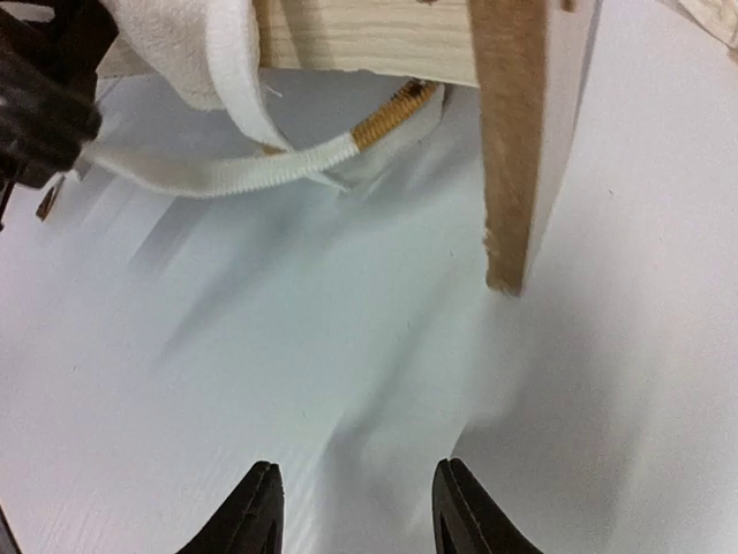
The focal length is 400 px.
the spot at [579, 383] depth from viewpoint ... 11.0 cm
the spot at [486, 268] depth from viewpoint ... 13.8 cm
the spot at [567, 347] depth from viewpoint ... 11.6 cm
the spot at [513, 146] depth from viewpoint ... 7.8 cm
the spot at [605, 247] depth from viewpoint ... 12.7 cm
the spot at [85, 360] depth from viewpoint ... 17.5 cm
